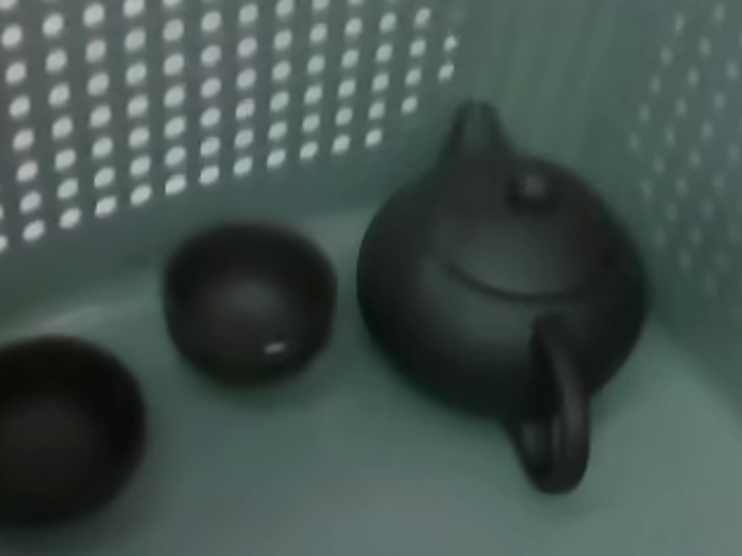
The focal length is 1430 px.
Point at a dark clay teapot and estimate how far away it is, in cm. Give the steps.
Pixel: (502, 280)
Edges: (392, 198), (611, 375)
Size in pixels = sqrt((611 - 392)^2 + (375 - 198)^2) = 282 px
Physical size ≈ 8.0 cm
Depth = focal length * physical size / size in pixels = 1430 * 8.0 / 282 = 40.6 cm
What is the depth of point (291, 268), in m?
0.412
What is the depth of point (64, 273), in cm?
39.8
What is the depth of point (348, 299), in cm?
42.8
